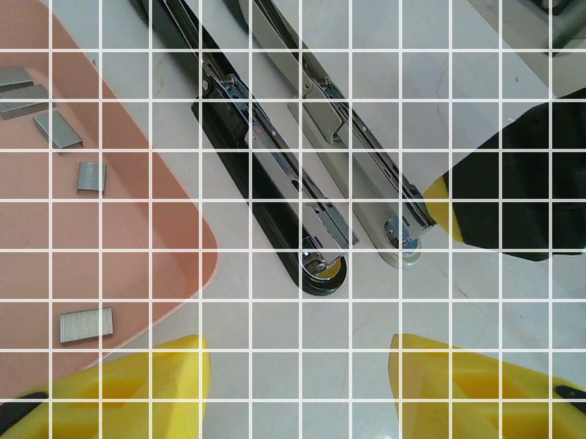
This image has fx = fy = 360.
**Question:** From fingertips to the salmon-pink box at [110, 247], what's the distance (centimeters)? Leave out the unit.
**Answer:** 12.5

